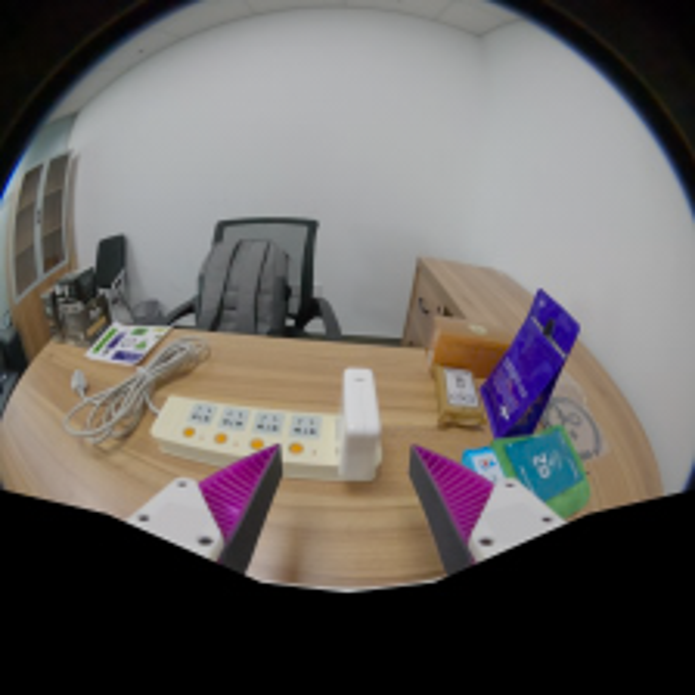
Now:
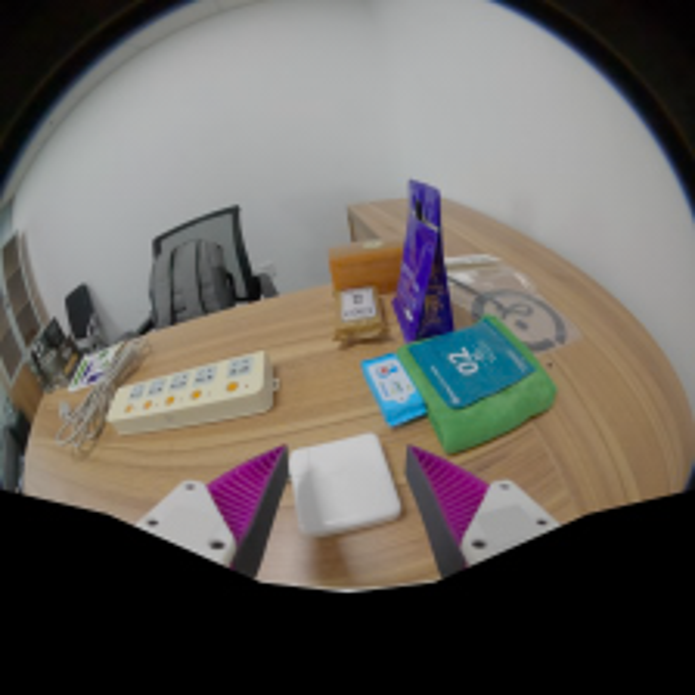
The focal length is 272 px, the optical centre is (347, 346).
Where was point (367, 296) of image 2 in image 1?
[468, 381]
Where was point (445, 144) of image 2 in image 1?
[524, 224]
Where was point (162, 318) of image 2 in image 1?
[207, 308]
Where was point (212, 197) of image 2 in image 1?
[284, 199]
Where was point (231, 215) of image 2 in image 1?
[307, 228]
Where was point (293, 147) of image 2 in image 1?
[378, 178]
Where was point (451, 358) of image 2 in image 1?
[534, 461]
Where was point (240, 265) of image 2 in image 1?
[302, 282]
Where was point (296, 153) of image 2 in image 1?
[379, 185]
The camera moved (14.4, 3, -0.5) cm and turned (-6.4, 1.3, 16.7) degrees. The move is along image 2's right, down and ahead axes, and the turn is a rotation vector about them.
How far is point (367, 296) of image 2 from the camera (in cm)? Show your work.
Same point in image 1: (468, 381)
Lens distortion: too large to triangulate
Estimated depth: about 38.5 cm
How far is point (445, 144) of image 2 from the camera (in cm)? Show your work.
Same point in image 1: (524, 224)
Lens distortion: too large to triangulate
Estimated depth: about 87.9 cm
